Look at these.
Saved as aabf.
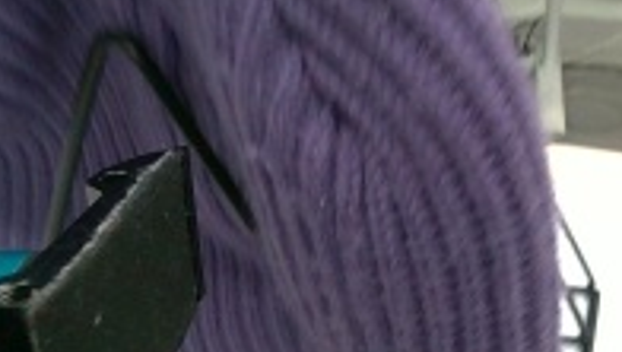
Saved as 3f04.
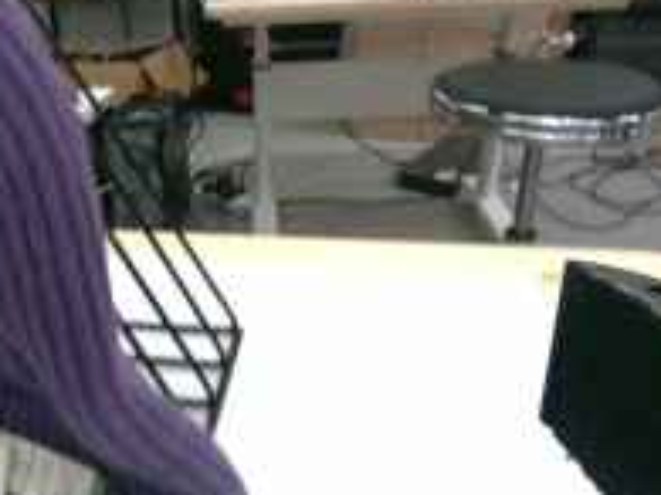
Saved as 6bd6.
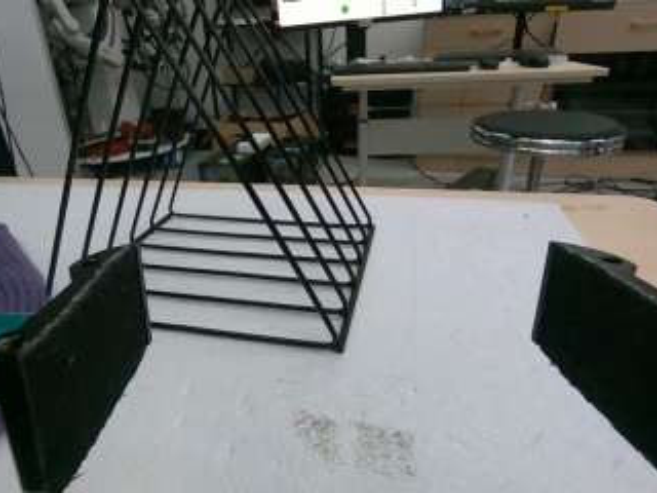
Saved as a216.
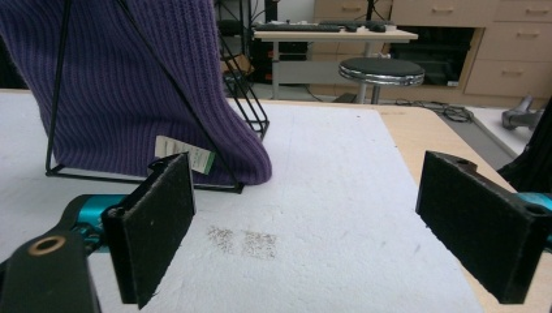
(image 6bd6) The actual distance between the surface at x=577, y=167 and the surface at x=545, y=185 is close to 21 cm.
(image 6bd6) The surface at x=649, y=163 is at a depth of 229 cm.
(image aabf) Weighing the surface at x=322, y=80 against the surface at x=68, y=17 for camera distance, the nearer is the surface at x=322, y=80.
